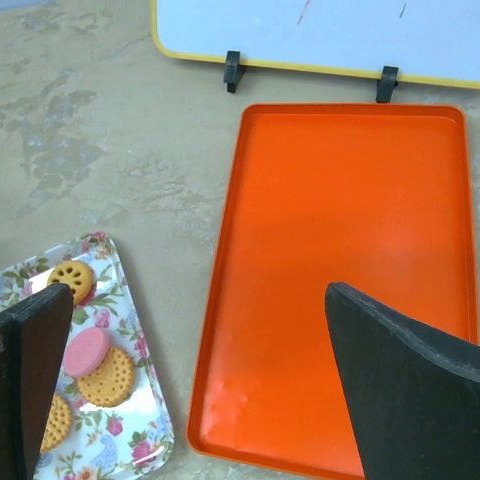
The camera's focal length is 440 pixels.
### From the camera's view, which side of the gripper, right or left, is the same side the orange-tan cookie located at <57, 429> is on?
[1] right [2] left
[2]

### Splitting the image down the middle and listing items per half, on which half's list, right or left, does the orange-tan cookie located at <57, 429> appear?
[1] right [2] left
[2]

